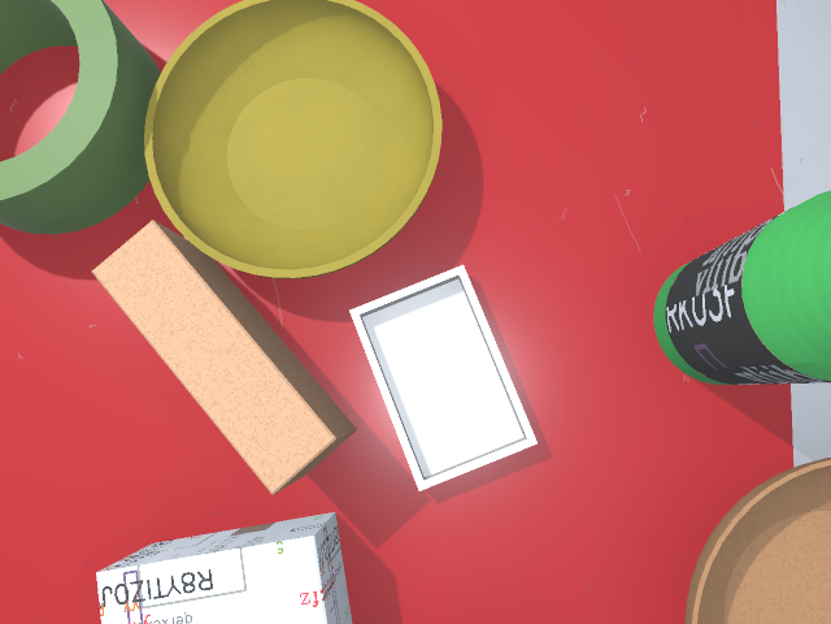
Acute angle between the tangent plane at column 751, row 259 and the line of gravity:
0°
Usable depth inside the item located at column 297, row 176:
0.025 metres
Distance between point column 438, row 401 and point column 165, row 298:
0.115 metres
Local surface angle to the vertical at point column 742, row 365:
0°
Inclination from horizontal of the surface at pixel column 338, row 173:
0°
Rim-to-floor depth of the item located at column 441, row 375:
0.010 metres
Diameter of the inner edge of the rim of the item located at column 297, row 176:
0.115 metres
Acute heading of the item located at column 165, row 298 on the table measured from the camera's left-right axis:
49°
